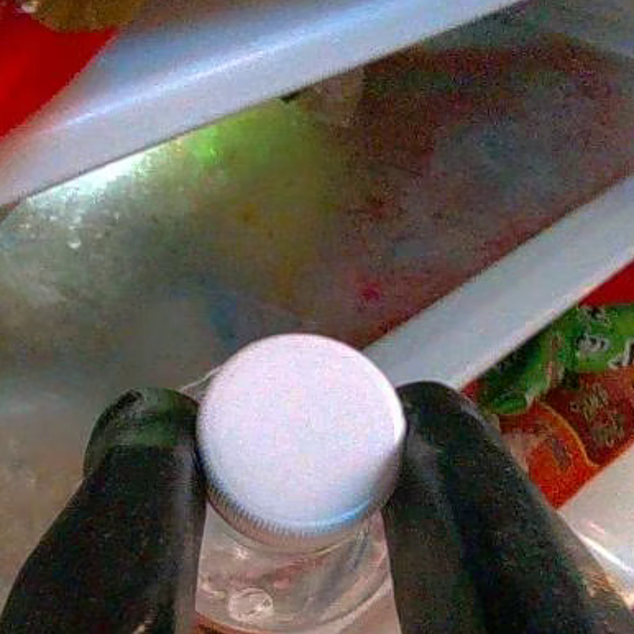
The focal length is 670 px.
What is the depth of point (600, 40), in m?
0.422
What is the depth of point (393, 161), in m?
0.366
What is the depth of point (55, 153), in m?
0.077
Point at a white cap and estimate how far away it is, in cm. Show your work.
Position in the image: (299, 421)
Endpoints: (281, 547), (316, 335)
Size in pixels = √((316 - 281)² + (547 - 335)²) = 215 px
True size ≈ 3.0 cm
Depth = focal length · true size / size in pixels = 670 · 3.0 / 215 = 9.3 cm
